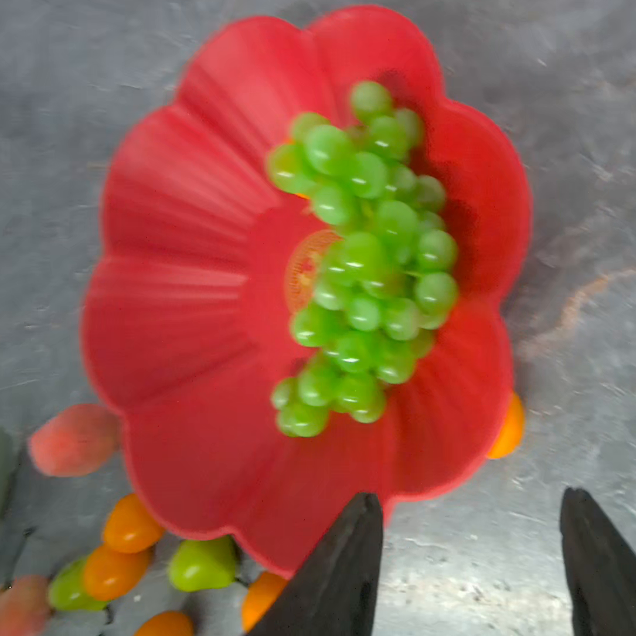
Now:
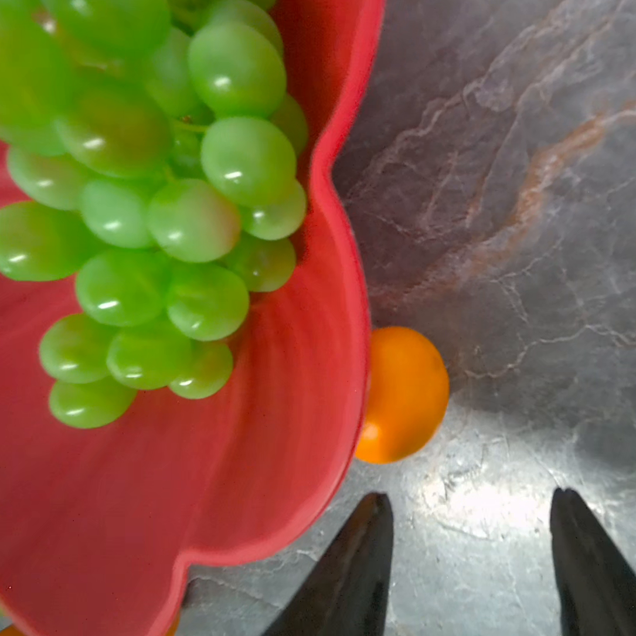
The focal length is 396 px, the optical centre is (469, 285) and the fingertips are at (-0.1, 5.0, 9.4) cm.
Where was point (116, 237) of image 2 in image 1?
[362, 325]
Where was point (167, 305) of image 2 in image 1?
[376, 362]
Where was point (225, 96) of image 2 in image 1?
[432, 262]
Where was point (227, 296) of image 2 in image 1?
[405, 360]
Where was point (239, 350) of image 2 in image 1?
[391, 394]
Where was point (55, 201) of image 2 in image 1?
[331, 306]
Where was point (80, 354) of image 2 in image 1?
[318, 389]
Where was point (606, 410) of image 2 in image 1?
[614, 434]
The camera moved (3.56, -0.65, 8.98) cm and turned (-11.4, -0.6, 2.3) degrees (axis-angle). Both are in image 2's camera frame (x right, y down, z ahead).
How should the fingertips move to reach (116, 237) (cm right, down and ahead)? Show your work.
Match in image 1: (362, 325)
Lens distortion: small
Without the rotation = (362, 325) rotated by (11.4, 0.6, -2.3) degrees = (367, 250)
Disparity in x = 367 - 116 = 251 px
Pixels from centre = 367 - 469 = -102 px
Depth = (focal length * move right - pixels from centre * move ahead) / disparity = (396 * 3.56 - (-102) * 8.98) / 251 = (1409.76 - (-915.96)) / 251 = 2325.72 / 251 = 9.3 cm
Right of the camera = (x - centre x) * depth / focal length = (116 - 469) * 9.3 / 396 = -8.3 cm
Down from the camera = (y - centre y) * depth / focal length = (237 - 285) * 9.3 / 396 = -1.1 cm
From the fingertips = (right, down, depth) - fingertips = (-8.3, -1.1, 9.3) - (-0.1, 5.0, 9.4) = (-8.2, -6.1, -0.1) cm
Between the fingers? no
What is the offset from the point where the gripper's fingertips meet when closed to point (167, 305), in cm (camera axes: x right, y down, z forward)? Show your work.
Match in image 1: (376, 362)
Lens distortion: small
Without the rotation = (376, 362) rotated by (11.4, 0.6, -2.3) degrees = (384, 286)
Disparity in x = 384 - 167 = 217 px
Pixels from centre = 384 - 469 = -85 px
Depth = (focal length * move right - pixels from centre * move ahead) / disparity = (396 * 3.56 - (-85) * 8.98) / 217 = (1409.76 - (-763.3)) / 217 = 2173.06 / 217 = 10.0 cm
Right of the camera = (x - centre x) * depth / focal length = (167 - 469) * 10.0 / 396 = -7.6 cm
Down from the camera = (y - centre y) * depth / focal length = (305 - 285) * 10.0 / 396 = 0.5 cm
From the fingertips = (right, down, depth) - fingertips = (-7.6, 0.5, 10.0) - (-0.1, 5.0, 9.4) = (-7.5, -4.5, 0.6) cm
Between the fingers? no
